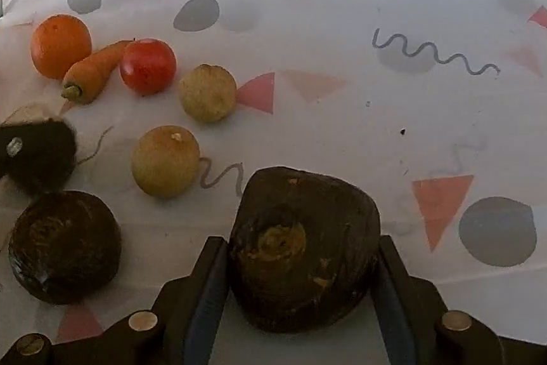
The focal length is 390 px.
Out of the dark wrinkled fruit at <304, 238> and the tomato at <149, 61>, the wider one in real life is the dark wrinkled fruit.
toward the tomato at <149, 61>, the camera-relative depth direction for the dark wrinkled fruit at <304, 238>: farther
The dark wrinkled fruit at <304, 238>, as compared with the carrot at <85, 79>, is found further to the right in the image.
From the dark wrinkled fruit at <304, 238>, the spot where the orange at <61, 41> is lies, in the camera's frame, 135 mm to the left, 82 mm up and 85 mm forward.
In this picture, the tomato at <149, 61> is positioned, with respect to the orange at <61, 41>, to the right.
